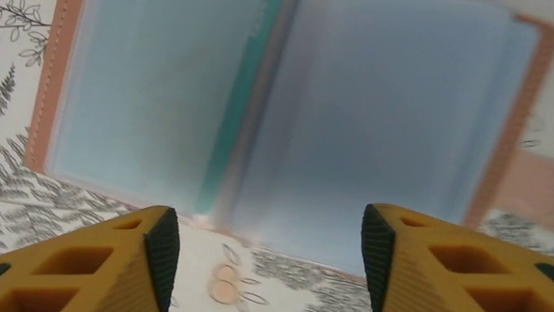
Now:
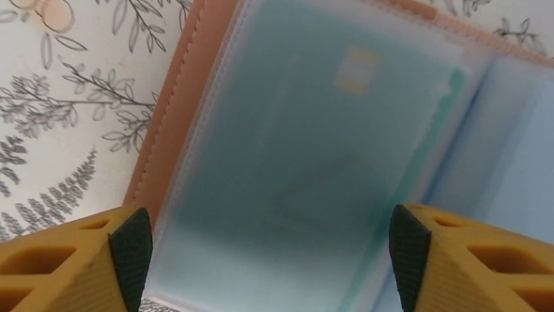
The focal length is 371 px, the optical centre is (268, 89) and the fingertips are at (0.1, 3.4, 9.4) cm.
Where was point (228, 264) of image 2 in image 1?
[113, 145]
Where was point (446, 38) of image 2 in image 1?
out of view
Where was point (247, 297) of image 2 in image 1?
[131, 172]
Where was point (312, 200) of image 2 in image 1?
[173, 87]
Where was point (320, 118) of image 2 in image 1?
[174, 18]
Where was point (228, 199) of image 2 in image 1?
[109, 92]
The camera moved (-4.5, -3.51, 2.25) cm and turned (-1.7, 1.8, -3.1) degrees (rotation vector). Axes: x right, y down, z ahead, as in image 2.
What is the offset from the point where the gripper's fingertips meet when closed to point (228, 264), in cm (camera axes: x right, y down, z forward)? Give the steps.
Match in image 1: (113, 145)
Lens distortion: small
With the camera's turn undone = (113, 145) rotated by (1.7, -1.8, 3.1) degrees = (97, 126)
Shift in y = 126 - 264 = -138 px
Pixels from centre = 126 - 89 = 37 px
Depth = (focal length * move down - pixels from centre * move ahead) / shift = (371 * (-3.51) - 37 * 2.25) / (-138) = (-1302.21 - 83.25) / (-138) = -1385.46 / (-138) = 10.0 cm
Right of the camera = (x - centre x) * depth / focal length = (228 - 268) * 10.0 / 371 = -1.1 cm
Down from the camera = (y - centre y) * depth / focal length = (264 - 89) * 10.0 / 371 = 4.7 cm
Offset = (right, down, depth) - fingertips = (-1.1, 4.7, 10.0) - (0.1, 3.4, 9.4) = (-1.2, 1.3, 0.6) cm
Is that point where the fingertips would close? maybe
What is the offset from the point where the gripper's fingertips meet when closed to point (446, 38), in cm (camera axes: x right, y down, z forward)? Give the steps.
Match in image 1: out of view, so can't triangulate
Depth ~ 9.3 cm
Right of the camera = (x - centre x) * depth / focal length = (446 - 268) * 9.3 / 371 = 4.5 cm
Down from the camera = (y - centre y) * depth / focal length = (38 - 89) * 9.3 / 371 = -1.3 cm
Offset = (right, down, depth) - fingertips = (4.5, -1.3, 9.3) - (0.1, 3.4, 9.4) = (4.4, -4.7, -0.1) cm
Is that point where the fingertips would close? no
